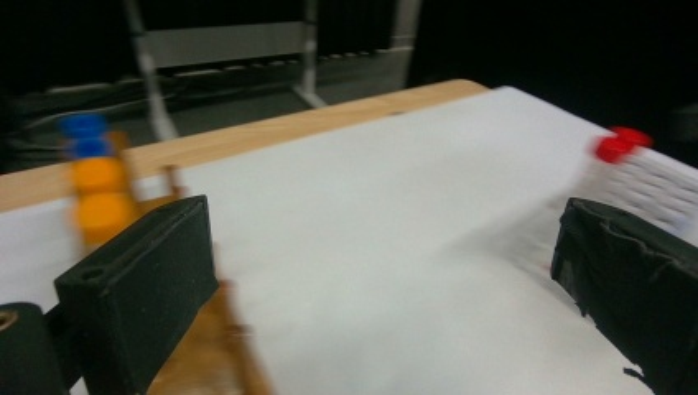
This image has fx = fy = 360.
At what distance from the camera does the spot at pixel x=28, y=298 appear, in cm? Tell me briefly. Looking through the camera, the spot at pixel x=28, y=298 is about 24.7 centimeters away.
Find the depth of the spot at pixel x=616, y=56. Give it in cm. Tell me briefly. Measured from the camera, the spot at pixel x=616, y=56 is 84.9 centimeters away.
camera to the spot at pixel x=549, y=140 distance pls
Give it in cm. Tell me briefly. The spot at pixel x=549, y=140 is at a depth of 51.1 centimeters.
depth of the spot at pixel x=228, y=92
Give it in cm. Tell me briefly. The depth of the spot at pixel x=228, y=92 is 191.1 centimeters.
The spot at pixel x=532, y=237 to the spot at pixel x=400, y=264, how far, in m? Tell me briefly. Straight-line distance, the spot at pixel x=532, y=237 to the spot at pixel x=400, y=264: 0.126 meters.
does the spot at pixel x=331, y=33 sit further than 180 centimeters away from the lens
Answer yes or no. Yes
